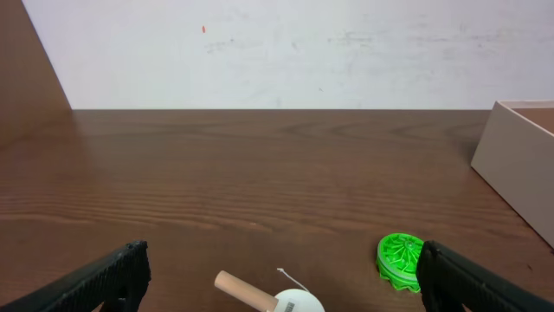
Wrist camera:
**Question:** Estimate the camera's range to the stick toy at (269, 298). Report lengths in cm. Leave out the unit.
**Answer:** 24

**Question:** alignment move for the stick toy at (269, 298)? Report lengths in cm. Leave out the unit. Positive means right and up.
**Answer:** [-1, -14]

